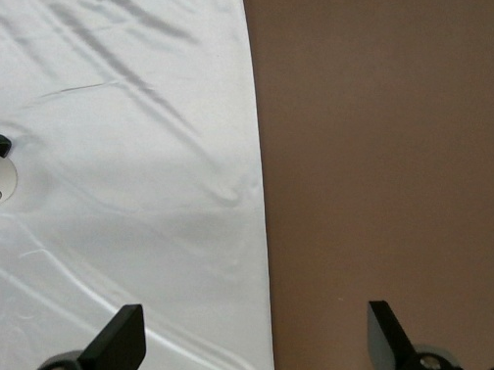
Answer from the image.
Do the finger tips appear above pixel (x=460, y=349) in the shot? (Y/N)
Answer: Y.
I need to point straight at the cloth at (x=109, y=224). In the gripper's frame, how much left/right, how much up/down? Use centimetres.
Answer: Move 23.4 centimeters left and 6.2 centimeters down.
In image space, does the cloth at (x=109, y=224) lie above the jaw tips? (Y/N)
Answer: Y.
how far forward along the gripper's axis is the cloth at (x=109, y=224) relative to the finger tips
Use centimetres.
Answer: I'd say 37.3 centimeters.
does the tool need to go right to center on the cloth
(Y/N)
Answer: N
